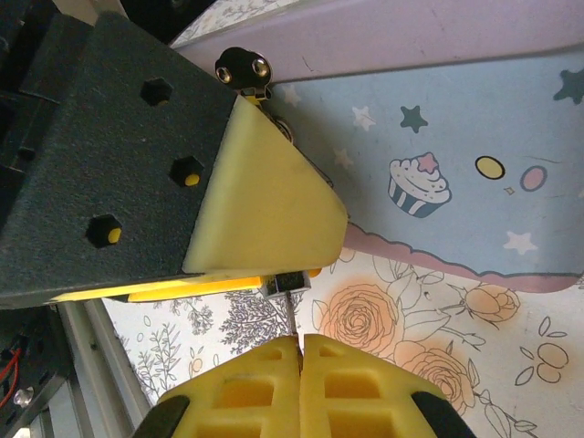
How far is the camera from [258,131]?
2.71 inches

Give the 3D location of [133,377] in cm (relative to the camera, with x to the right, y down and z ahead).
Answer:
(-10.5, 10.4, 23.1)

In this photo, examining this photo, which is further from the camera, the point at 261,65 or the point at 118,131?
the point at 261,65

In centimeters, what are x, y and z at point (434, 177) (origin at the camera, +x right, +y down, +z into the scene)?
(3.3, -1.0, 8.3)

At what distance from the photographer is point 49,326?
290 millimetres

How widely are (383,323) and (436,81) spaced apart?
119 mm

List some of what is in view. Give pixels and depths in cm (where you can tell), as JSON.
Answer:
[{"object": "key", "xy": [290, 321]}, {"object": "tiny padlock", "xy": [285, 284], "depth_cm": 8.7}, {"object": "pale blue picture tin", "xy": [455, 137], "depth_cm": 7.5}]

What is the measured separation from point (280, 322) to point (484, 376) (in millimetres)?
98

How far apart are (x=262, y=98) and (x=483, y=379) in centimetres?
12.7

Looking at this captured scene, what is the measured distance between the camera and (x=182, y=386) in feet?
0.223

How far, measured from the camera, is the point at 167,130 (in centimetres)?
6.6

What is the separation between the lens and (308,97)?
87 millimetres

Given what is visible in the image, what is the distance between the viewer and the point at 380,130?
8.1cm

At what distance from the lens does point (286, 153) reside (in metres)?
0.073

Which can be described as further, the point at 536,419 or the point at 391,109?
the point at 536,419

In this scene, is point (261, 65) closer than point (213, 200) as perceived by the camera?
No

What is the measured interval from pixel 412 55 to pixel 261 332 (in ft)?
0.529

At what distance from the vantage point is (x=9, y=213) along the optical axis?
62 mm
